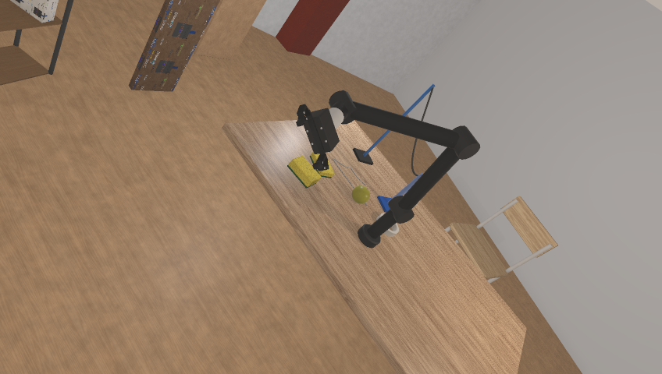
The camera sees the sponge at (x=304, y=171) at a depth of 4.3 feet.
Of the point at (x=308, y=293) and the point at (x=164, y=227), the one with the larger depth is the point at (x=308, y=293).
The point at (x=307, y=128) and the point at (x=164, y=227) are 3.8 feet apart.
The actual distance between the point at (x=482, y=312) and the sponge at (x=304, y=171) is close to 3.1 feet.
